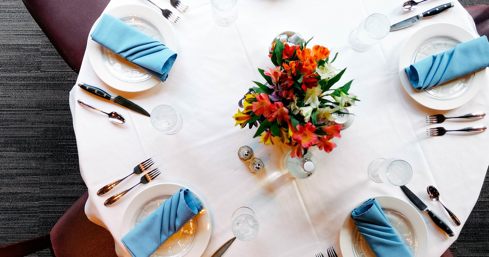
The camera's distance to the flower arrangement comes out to 3 ft.
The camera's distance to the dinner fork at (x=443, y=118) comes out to 4 ft.
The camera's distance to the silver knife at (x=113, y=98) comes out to 4 ft.
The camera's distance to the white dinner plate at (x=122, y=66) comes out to 4 ft.
